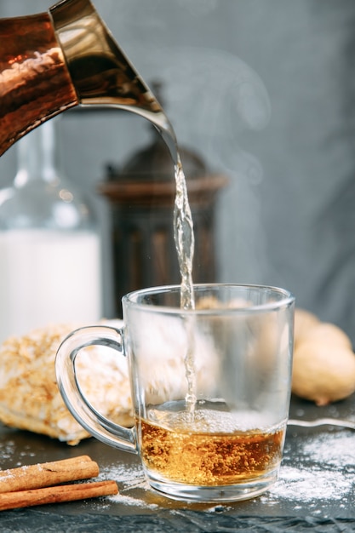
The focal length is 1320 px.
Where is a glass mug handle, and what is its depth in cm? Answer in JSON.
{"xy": [76, 391], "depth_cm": 63.6}
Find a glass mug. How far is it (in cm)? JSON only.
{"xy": [197, 387], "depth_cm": 61.5}
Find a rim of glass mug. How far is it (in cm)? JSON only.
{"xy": [202, 288], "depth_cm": 66.3}
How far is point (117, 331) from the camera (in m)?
0.63
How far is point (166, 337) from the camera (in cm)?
60.2
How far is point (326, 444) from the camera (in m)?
0.70
